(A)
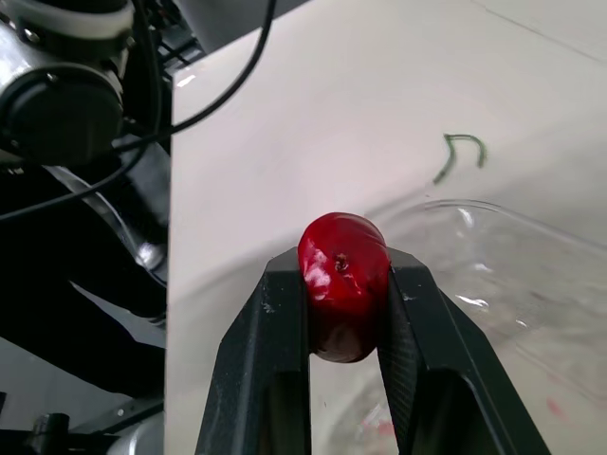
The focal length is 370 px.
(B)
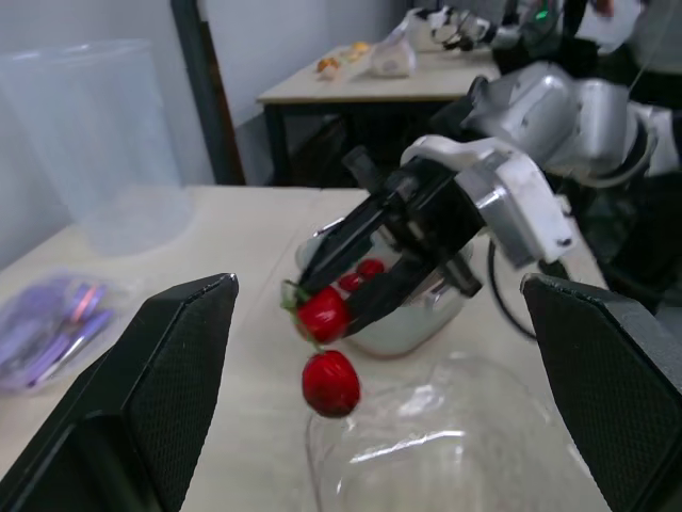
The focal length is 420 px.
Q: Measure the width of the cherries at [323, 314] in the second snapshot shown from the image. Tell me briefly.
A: Close to 2.4 centimeters.
